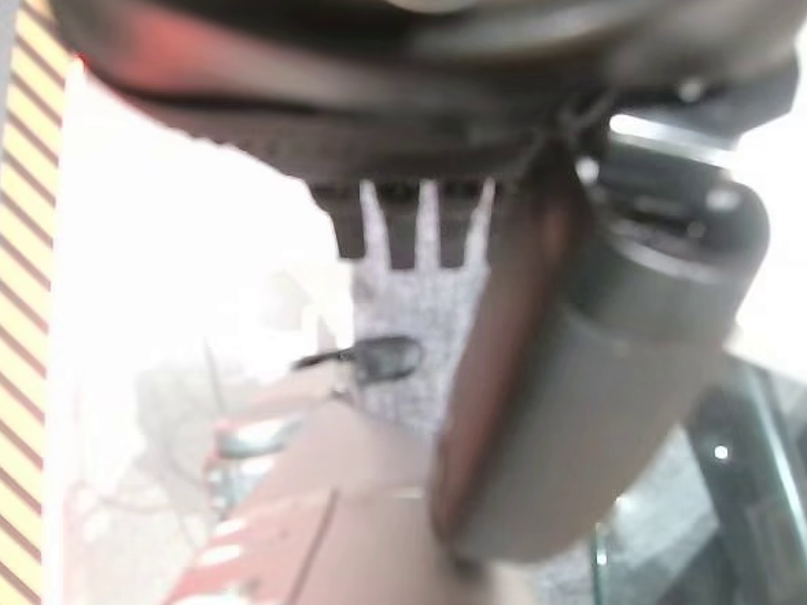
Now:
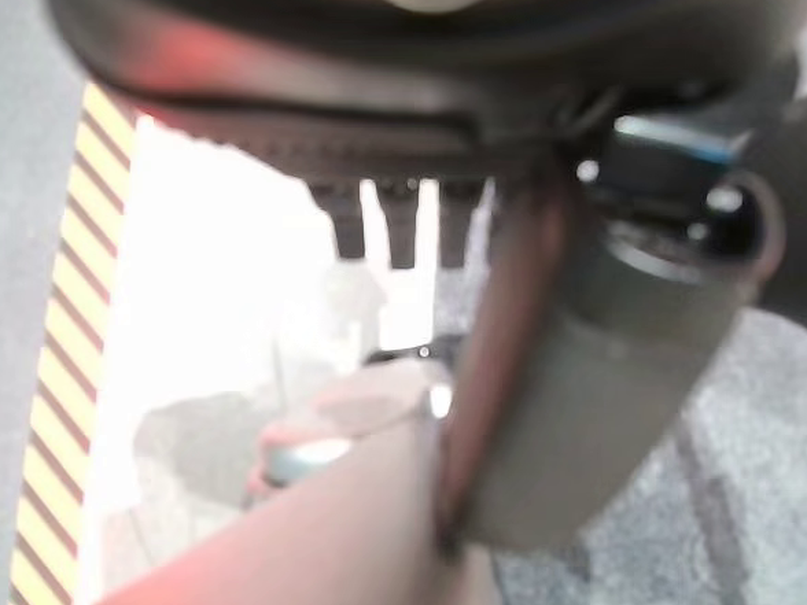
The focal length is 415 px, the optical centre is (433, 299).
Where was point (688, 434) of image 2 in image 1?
hidden
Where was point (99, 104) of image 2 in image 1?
[23, 104]
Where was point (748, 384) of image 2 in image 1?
hidden
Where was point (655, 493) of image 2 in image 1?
hidden
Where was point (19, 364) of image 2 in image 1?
out of view
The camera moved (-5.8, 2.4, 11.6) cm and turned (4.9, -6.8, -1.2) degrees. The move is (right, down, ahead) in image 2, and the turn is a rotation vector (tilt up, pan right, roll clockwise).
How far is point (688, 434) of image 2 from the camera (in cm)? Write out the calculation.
In image 1: hidden, so can't triangulate
Estimated depth: about 52.7 cm
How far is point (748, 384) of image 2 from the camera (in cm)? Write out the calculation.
In image 1: hidden, so can't triangulate
Estimated depth: about 54.2 cm
